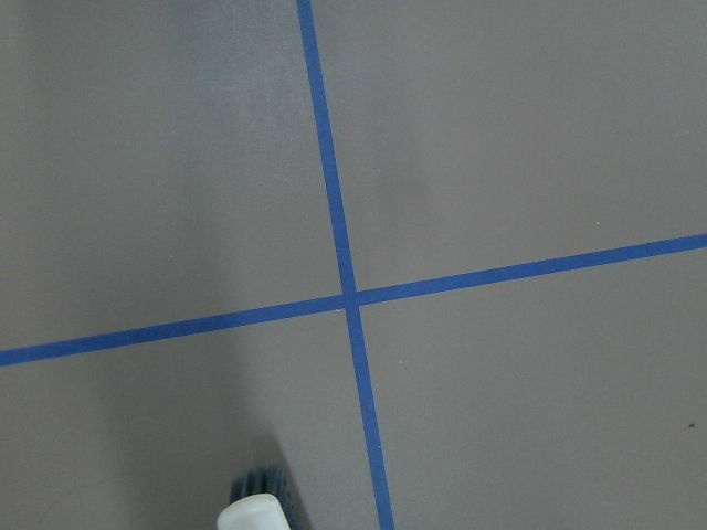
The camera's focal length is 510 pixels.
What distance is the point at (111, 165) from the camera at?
34.4 cm
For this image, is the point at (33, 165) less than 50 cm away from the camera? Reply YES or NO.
YES
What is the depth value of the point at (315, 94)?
35.6 cm
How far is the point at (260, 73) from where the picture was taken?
35.3 cm
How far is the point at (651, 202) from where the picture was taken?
37.0 cm
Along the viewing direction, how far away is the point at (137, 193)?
34.5 cm
